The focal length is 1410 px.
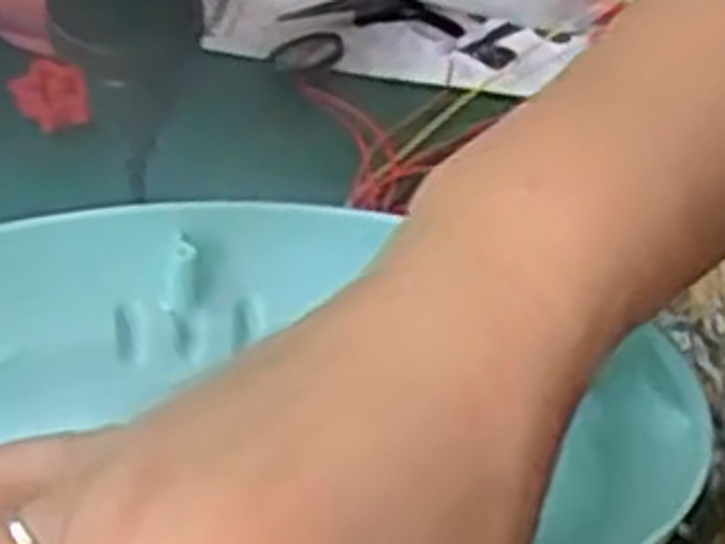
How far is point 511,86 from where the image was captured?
1.620ft

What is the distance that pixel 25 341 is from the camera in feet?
1.06

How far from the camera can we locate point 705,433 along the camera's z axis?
0.30 m

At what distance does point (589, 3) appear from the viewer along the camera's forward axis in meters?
0.51

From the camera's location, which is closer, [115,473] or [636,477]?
[115,473]

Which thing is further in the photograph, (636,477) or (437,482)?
(636,477)

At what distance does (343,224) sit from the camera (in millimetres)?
334

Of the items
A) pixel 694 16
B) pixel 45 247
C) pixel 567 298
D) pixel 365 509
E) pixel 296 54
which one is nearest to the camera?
pixel 365 509

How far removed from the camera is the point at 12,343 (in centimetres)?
32.2

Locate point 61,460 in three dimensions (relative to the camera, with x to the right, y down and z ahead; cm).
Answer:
(-5.5, 3.4, 25.4)

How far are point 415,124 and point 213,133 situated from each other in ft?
0.22

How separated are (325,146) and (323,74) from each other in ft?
0.10

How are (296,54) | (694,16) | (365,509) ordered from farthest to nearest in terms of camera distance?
(296,54) → (694,16) → (365,509)

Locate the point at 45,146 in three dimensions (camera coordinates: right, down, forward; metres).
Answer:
(-0.102, -0.040, 0.455)

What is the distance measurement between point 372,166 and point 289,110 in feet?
0.13

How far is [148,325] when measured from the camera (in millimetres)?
333

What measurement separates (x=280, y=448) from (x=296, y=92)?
0.28 meters

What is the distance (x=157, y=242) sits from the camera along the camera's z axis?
0.33 metres

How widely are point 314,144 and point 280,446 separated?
10.23 inches

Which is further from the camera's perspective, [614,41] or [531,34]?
[531,34]

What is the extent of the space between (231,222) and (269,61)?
0.17 meters

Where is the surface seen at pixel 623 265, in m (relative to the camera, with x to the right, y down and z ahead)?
(0.046, -0.001, 0.250)

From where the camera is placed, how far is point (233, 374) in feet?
0.79
